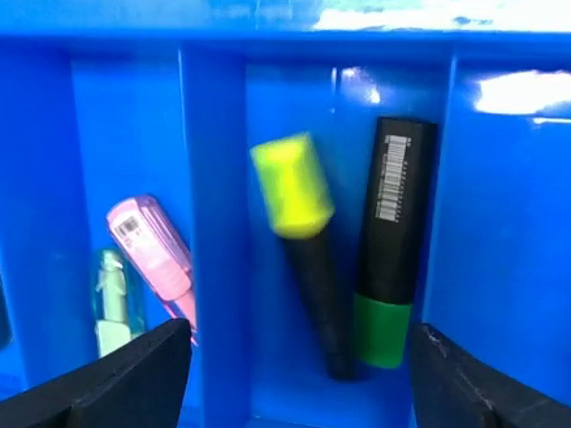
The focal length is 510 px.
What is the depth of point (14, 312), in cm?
20.9
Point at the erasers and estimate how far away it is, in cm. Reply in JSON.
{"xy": [150, 250], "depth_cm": 23.3}
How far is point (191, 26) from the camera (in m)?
0.132
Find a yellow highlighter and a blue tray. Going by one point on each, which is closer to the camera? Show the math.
Yellow highlighter: at (306, 263), depth ≈ 20.9 cm
Blue tray: at (299, 16), depth ≈ 12.6 cm
Compare the depths: 12.6 < 20.9
Closer to the camera: blue tray
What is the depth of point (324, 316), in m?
0.219
